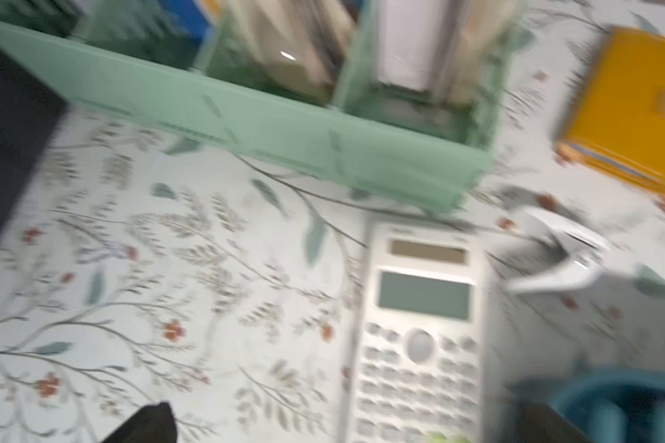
lateral move to align with the white calculator: 1.9 inches to the right
lateral move to align with the white clip: 5.9 inches to the right
remaining stroke from the fingertips to the white calculator: 3.4 inches
